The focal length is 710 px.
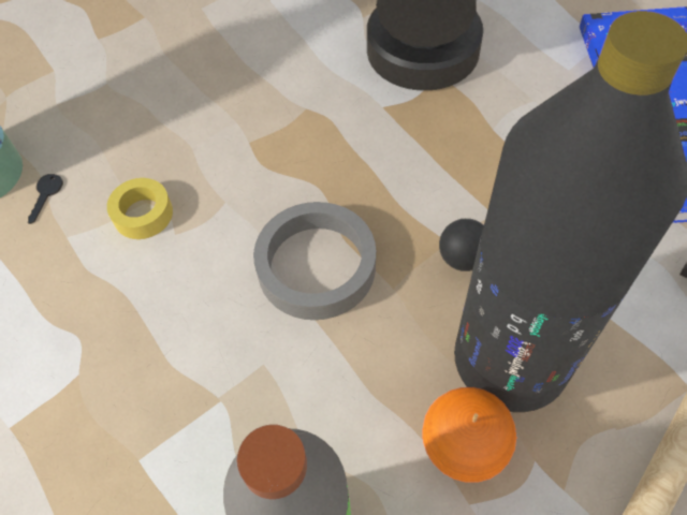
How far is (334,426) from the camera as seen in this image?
0.515 m

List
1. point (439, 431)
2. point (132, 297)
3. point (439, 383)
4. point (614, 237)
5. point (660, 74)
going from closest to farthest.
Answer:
1. point (660, 74)
2. point (614, 237)
3. point (439, 431)
4. point (439, 383)
5. point (132, 297)

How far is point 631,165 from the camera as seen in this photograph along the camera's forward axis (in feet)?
0.976

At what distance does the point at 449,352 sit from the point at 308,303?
0.375 feet

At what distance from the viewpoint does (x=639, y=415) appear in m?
0.511

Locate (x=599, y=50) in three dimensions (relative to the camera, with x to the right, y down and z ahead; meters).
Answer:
(0.247, -0.199, 0.680)

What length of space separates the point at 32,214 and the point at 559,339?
1.507ft

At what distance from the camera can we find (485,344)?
1.486 feet

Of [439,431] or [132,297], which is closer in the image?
[439,431]

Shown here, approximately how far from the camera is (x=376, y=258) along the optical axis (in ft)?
1.928

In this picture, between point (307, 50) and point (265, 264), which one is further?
point (307, 50)

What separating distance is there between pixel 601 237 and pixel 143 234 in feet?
1.322

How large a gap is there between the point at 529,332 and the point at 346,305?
181 mm

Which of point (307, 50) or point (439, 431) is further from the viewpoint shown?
point (307, 50)

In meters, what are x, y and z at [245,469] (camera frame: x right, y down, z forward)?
(-0.043, 0.092, 0.308)

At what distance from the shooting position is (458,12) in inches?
23.89

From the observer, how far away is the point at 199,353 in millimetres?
549

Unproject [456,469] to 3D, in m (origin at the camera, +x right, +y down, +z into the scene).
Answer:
(0.073, 0.137, 0.456)

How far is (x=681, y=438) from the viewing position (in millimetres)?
477

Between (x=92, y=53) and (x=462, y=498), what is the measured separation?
0.561 meters

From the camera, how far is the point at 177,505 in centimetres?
49.0

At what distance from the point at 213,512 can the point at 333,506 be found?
0.172 m

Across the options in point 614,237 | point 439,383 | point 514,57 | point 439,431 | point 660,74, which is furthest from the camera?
point 514,57
